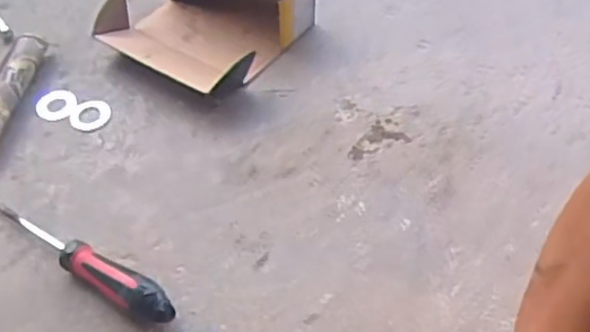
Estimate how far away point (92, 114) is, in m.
0.723
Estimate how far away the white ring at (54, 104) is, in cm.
72.5
